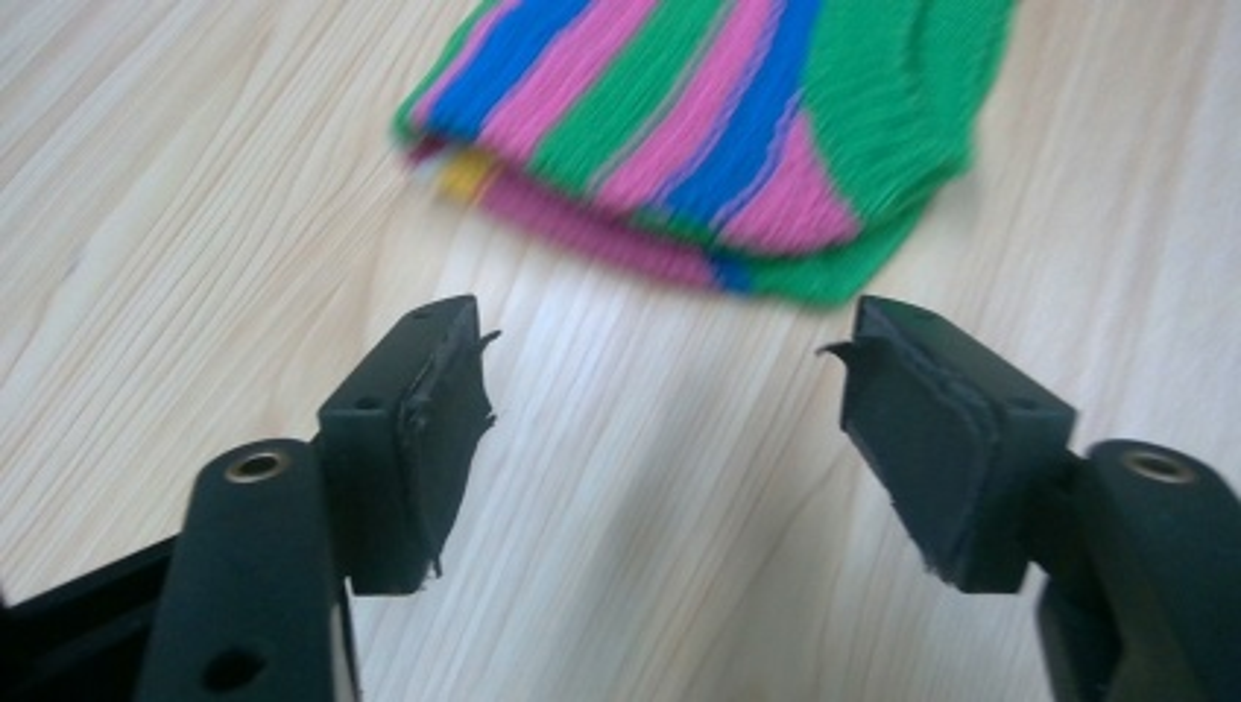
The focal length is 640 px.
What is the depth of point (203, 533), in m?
0.062
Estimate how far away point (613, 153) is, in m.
0.155
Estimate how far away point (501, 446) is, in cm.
14.3
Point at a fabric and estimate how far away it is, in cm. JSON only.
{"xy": [718, 138], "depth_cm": 15.1}
